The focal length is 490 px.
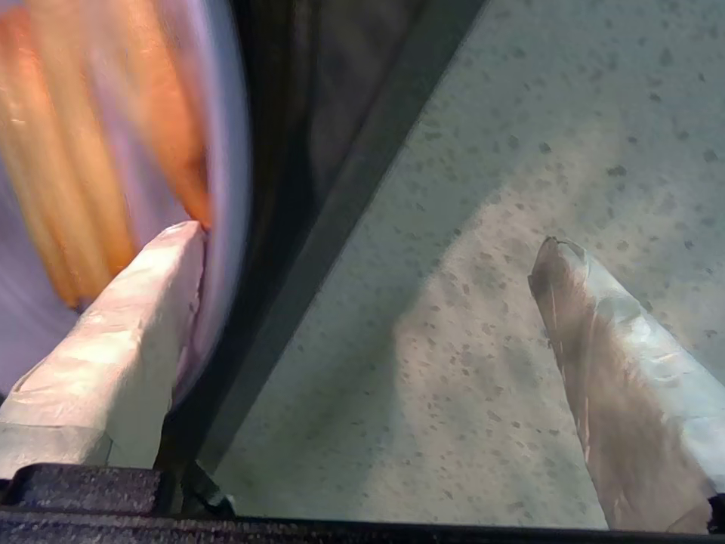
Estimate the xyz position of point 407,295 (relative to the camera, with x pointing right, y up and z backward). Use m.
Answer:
(0.015, -0.008, -0.165)

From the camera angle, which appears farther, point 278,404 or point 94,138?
point 278,404

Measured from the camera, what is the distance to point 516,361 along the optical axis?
0.509 feet

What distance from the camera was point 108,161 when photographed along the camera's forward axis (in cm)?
12.8

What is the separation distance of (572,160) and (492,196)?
0.073ft

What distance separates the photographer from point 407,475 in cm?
19.2

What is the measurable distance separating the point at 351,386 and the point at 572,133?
11.6 cm

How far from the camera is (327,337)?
18.6 cm

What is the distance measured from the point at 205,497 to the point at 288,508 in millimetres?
42

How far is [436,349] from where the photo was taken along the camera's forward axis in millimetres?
167

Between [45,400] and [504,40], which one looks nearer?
[45,400]

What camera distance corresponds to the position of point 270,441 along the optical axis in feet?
0.73

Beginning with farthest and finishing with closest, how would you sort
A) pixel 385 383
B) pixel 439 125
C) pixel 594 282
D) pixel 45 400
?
pixel 385 383 → pixel 439 125 → pixel 594 282 → pixel 45 400

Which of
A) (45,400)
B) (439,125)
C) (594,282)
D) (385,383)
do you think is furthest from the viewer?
(385,383)

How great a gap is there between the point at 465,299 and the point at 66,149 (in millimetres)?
126

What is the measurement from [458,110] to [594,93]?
0.111 feet

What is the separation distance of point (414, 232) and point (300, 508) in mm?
153

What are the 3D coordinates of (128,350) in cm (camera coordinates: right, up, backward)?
(-4.1, -1.4, -8.2)

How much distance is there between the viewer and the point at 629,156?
12.4 centimetres

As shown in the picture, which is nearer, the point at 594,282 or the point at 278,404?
the point at 594,282

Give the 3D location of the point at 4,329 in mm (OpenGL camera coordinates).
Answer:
(-131, -21, -167)

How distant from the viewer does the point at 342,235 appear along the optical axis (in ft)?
0.54

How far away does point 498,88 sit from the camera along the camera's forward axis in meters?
0.13
